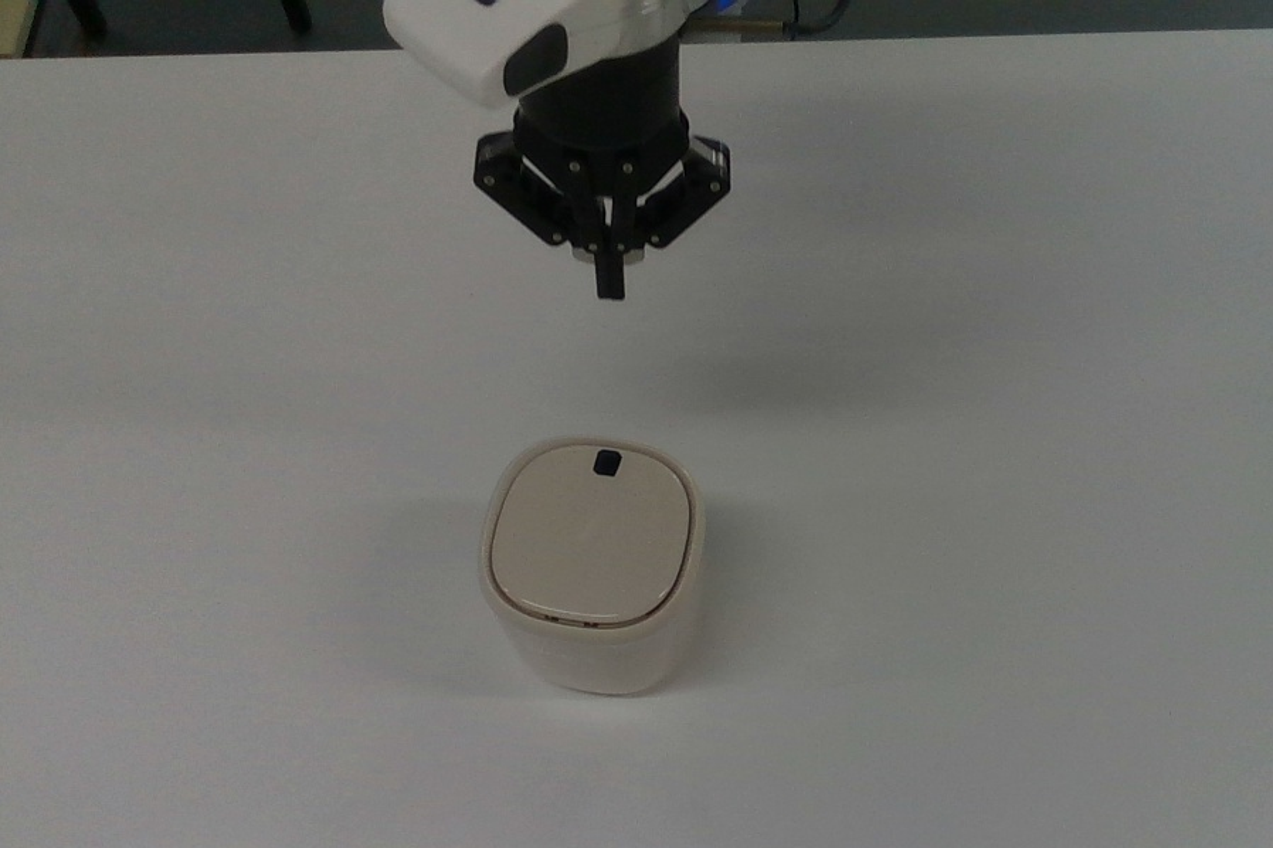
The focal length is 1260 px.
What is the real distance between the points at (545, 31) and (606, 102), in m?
0.062
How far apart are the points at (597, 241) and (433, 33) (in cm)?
17.6
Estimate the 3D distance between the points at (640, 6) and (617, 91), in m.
0.045
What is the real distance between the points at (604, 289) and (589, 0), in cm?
21.2
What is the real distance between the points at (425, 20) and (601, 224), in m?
0.181
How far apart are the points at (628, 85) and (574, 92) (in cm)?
2.3
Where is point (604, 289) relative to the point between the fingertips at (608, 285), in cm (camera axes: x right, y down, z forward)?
-0.1, 0.4, -1.1
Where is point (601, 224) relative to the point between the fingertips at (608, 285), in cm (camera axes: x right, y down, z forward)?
0.1, -2.5, -3.8
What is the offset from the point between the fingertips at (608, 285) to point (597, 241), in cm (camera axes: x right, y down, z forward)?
0.0, -1.4, -4.6
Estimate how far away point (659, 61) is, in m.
0.542
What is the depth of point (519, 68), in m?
0.488
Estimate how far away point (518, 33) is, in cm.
47.8
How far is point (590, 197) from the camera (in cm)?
61.6
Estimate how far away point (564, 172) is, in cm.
59.9
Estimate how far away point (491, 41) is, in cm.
47.8
